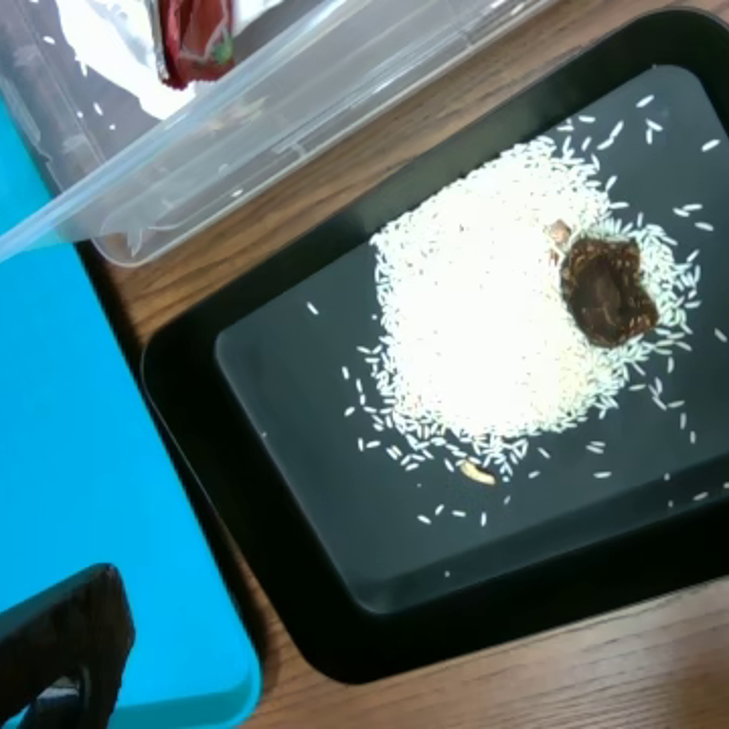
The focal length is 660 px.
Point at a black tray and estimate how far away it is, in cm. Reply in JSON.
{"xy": [397, 594], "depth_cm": 33.1}
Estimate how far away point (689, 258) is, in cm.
25.1
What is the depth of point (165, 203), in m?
0.297
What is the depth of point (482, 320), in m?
0.278
